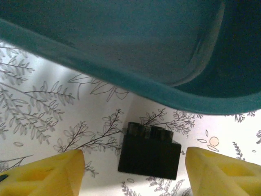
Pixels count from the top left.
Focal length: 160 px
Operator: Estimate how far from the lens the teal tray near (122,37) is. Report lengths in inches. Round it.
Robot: I'd estimate 4in.
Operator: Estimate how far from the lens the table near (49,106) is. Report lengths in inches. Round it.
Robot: I'd estimate 4in.
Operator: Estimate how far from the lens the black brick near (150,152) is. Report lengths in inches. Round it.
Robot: I'd estimate 3in.
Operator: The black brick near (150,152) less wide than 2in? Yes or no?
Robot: yes
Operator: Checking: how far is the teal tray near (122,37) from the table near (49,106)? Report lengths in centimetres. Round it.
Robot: ~7cm
